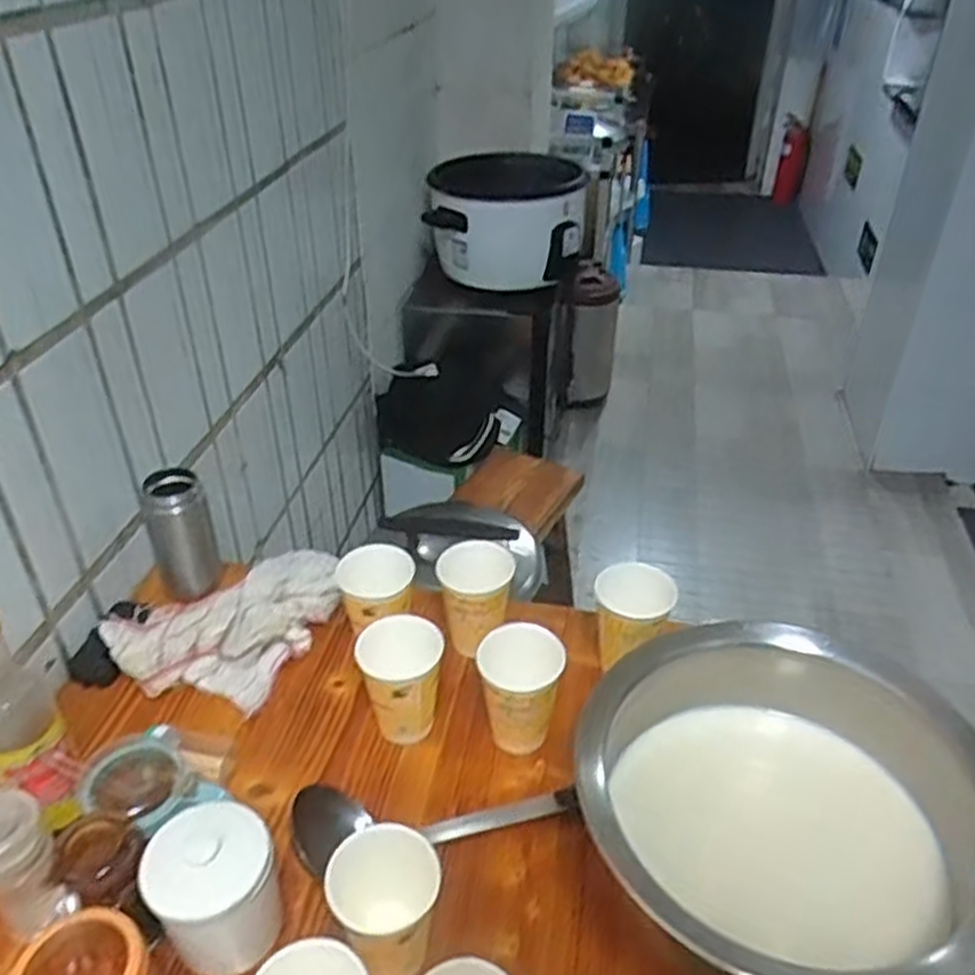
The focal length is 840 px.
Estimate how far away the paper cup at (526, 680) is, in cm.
77.7
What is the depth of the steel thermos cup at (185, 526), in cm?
93.7
